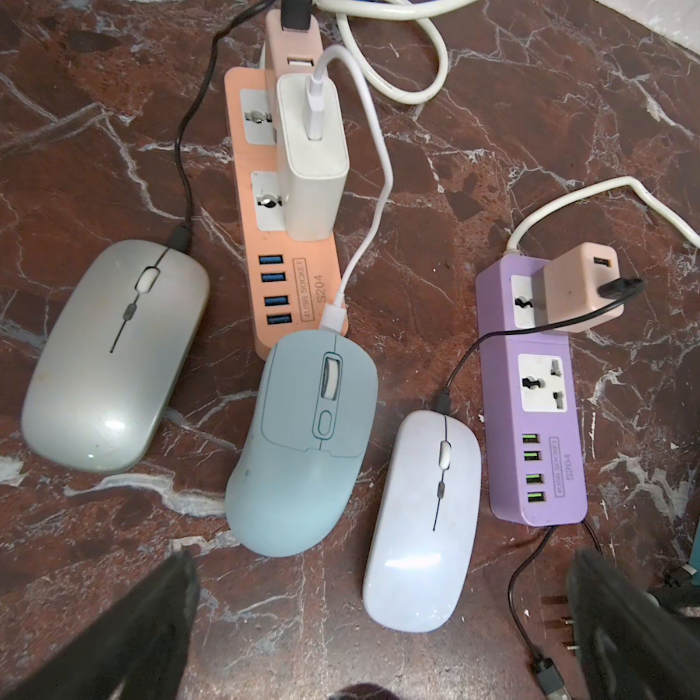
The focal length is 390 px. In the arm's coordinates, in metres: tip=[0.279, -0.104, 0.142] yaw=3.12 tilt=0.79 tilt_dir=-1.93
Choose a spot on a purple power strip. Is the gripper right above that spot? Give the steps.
Purple power strip: at (515, 424)
Going straight down, the gripper lands at: (316, 518)
Offset right in the picture ≈ 0.119 m
Offset up in the picture ≈ 0.044 m
Picture right, in the arm's axes = (cos(yaw), sin(yaw)) = (cos(3.12), sin(3.12)) = (-1.000, 0.022)
Picture up, in the arm's axes = (-sin(yaw), cos(yaw)) = (-0.022, -1.000)
Move = offset right · picture right + offset up · picture up = 0.119 · (-1.000, 0.022) + 0.044 · (-0.022, -1.000) = (-0.120, -0.041) m
Target = tip + move = (0.279, -0.104) + (-0.120, -0.041) = (0.159, -0.145) m
Distance to move = √((-0.120)² + (-0.041)²) = 0.127 m
Lined up (within 0.02 m)? 0.127 ≥ 0.02, so no
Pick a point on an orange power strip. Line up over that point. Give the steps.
Orange power strip: at (293, 268)
Going straight down, the gripper lands at: (316, 518)
Offset right in the picture ≈ -0.017 m
Offset up in the picture ≈ 0.119 m
Picture right, in the arm's axes = (cos(yaw), sin(yaw)) = (cos(3.12), sin(3.12)) = (-1.000, 0.022)
Picture up, in the arm's axes = (-sin(yaw), cos(yaw)) = (-0.022, -1.000)
Move = offset right · picture right + offset up · picture up = -0.017 · (-1.000, 0.022) + 0.119 · (-0.022, -1.000) = (0.014, -0.119) m
Target = tip + move = (0.279, -0.104) + (0.014, -0.119) = (0.293, -0.223) m
Distance to move = √(0.014² + (-0.119)²) = 0.120 m
Lined up before moving (within 0.02 m)? 0.120 ≥ 0.02, so no
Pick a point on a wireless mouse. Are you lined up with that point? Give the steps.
Wireless mouse: at (118, 341)
Going straight down, the gripper lands at: (316, 518)
Offset right in the picture ≈ -0.094 m
Offset up in the picture ≈ 0.075 m
Picture right, in the arm's axes = (cos(yaw), sin(yaw)) = (cos(3.12), sin(3.12)) = (-1.000, 0.022)
Picture up, in the arm's axes = (-sin(yaw), cos(yaw)) = (-0.022, -1.000)
Move = offset right · picture right + offset up · picture up = -0.094 · (-1.000, 0.022) + 0.075 · (-0.022, -1.000) = (0.092, -0.077) m
Target = tip + move = (0.279, -0.104) + (0.092, -0.077) = (0.371, -0.181) m
Distance to move = √(0.092² + (-0.077)²) = 0.120 m
Lined up (within 0.02 m)? 0.120 ≥ 0.02, so no
